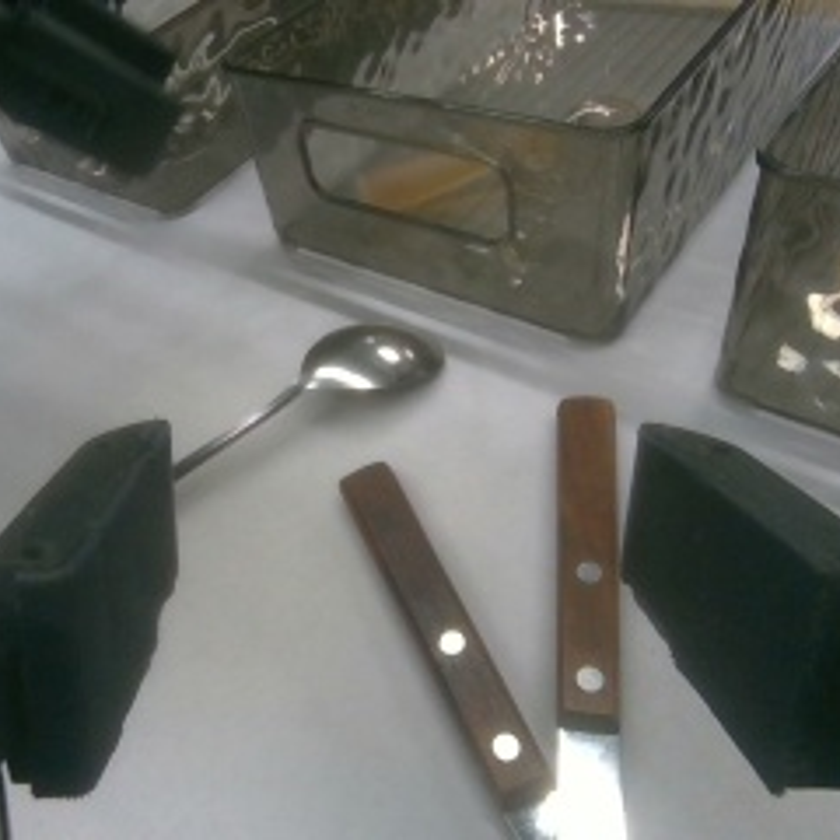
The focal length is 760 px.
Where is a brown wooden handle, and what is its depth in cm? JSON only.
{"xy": [460, 656], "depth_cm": 17.8}
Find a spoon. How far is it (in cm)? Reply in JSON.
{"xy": [372, 358], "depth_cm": 25.4}
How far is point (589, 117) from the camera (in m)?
0.34
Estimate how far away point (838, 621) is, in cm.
6.7
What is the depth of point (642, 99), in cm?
34.6
